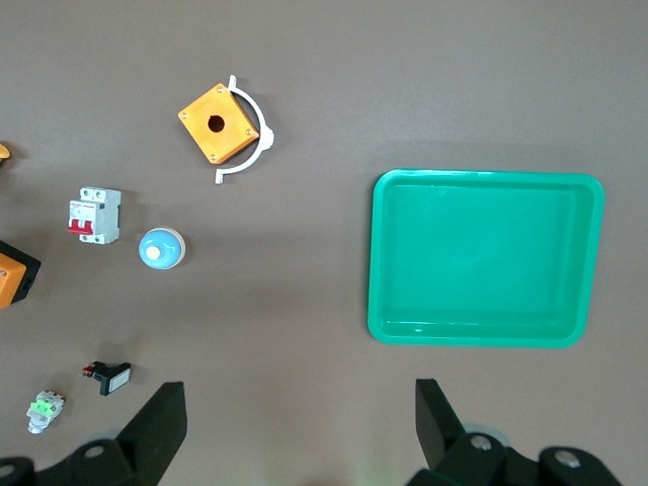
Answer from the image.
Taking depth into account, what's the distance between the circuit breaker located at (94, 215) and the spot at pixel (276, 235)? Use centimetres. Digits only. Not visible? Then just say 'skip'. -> 25.1
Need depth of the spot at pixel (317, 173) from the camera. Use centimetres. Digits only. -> 58.1
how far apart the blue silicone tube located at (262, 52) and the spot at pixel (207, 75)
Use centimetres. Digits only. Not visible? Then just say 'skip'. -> skip
